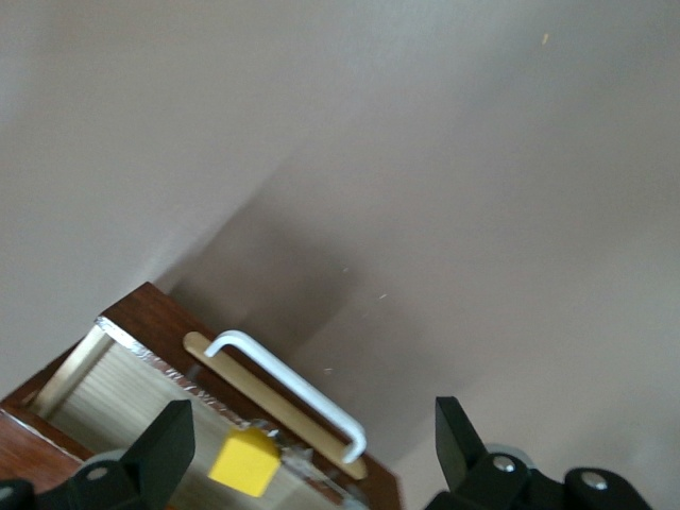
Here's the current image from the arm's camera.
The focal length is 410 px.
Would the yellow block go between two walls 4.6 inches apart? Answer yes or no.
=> Yes.
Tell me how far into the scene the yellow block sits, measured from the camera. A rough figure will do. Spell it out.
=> Thirteen inches.
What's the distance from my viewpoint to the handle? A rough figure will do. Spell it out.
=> Fourteen inches.
